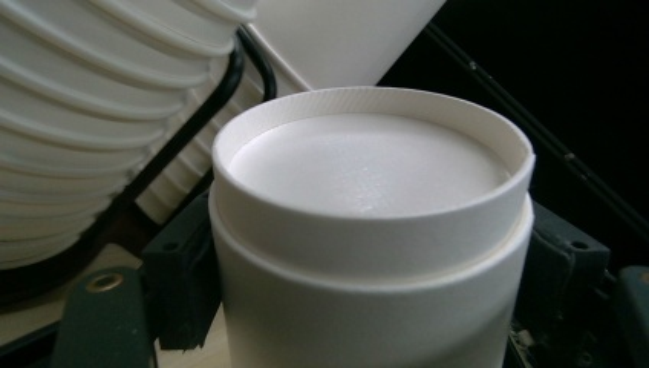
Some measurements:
1. How far back from the lens is the point at (550, 233)?
Looks like 2.8 in.
2. How much distance lies between the point at (487, 322) and the point at (207, 83), point to point?
I'd say 4.9 in.
3. The point at (365, 330) is how far from the camera?
Somewhere near 2.3 in.
4. Could you estimate how far the point at (527, 36) is from the camera?
39.9 in or so.
5. The point at (207, 83) closer than the point at (487, 322)? (Y/N)
N.
6. Distance, the point at (550, 233) to the point at (365, 330)?
It's about 1.8 in.
